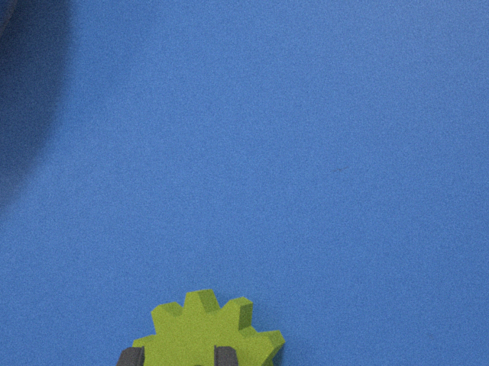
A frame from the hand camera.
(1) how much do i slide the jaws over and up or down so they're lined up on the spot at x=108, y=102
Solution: Left: 1.3 inches and up: 2.7 inches.
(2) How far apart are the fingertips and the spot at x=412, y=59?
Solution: 4.2 inches.
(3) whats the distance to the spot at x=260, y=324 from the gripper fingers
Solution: 1.0 inches.
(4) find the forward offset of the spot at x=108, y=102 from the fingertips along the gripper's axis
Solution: 2.6 inches.
